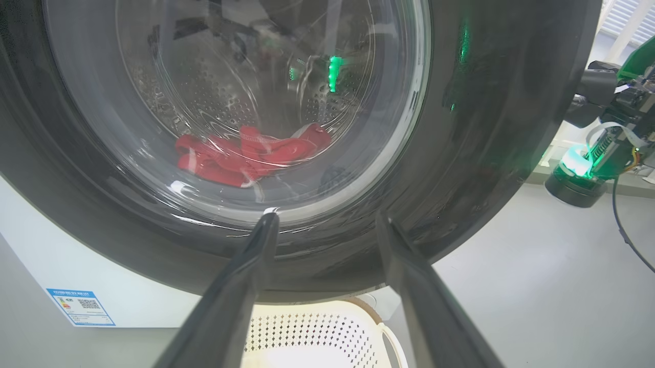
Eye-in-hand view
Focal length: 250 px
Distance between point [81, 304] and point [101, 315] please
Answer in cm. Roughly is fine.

4 centimeters

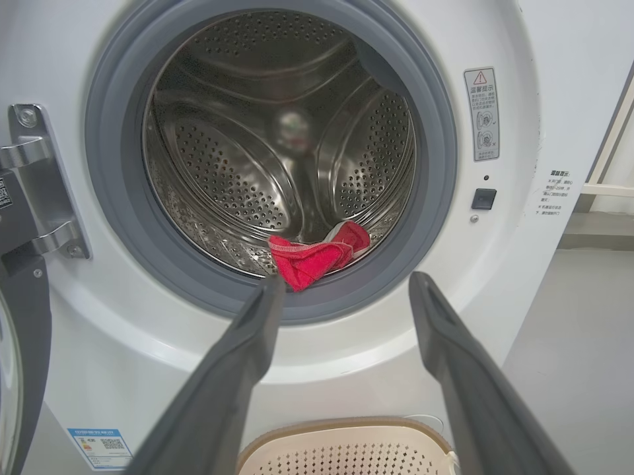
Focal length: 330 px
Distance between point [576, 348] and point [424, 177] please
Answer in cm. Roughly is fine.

77 centimeters

